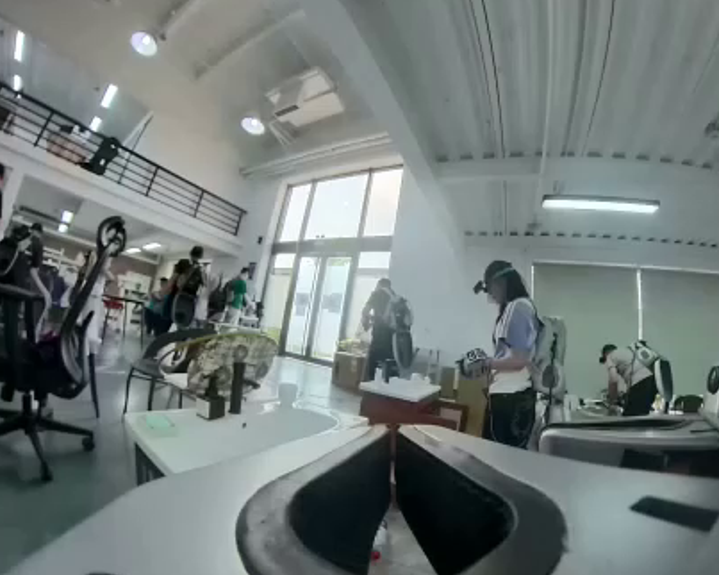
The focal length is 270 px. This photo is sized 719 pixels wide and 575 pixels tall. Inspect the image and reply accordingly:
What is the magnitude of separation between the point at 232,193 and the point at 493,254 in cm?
584.2

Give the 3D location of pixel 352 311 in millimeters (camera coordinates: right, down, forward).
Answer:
(-138, 452, 5051)

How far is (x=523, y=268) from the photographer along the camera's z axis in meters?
3.570

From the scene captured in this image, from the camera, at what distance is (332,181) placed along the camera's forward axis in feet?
19.431

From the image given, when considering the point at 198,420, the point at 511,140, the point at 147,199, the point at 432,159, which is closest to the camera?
the point at 198,420

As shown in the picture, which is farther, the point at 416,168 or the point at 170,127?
the point at 170,127

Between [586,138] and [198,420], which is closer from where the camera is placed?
[198,420]

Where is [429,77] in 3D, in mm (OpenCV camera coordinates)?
(456, -1499, 1607)

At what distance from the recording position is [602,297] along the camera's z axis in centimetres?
306.1

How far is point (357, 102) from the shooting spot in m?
4.648

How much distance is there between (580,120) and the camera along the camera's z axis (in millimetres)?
1484

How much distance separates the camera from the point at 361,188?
18.116 ft

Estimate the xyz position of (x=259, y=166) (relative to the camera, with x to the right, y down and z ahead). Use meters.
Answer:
(-2.413, -2.861, 6.068)

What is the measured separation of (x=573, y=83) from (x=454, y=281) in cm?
305.0

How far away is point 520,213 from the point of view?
9.865ft

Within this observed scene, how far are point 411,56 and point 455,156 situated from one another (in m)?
1.082

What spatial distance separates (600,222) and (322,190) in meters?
5.350

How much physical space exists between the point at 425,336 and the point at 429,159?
103.80 inches

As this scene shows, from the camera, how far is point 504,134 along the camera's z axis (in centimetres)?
189.8

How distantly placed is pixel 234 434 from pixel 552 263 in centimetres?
429.2

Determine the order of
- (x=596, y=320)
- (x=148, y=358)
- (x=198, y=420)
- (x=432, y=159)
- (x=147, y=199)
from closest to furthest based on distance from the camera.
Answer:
(x=198, y=420)
(x=148, y=358)
(x=432, y=159)
(x=596, y=320)
(x=147, y=199)

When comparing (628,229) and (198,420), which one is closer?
(198,420)

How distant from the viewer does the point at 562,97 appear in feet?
4.521
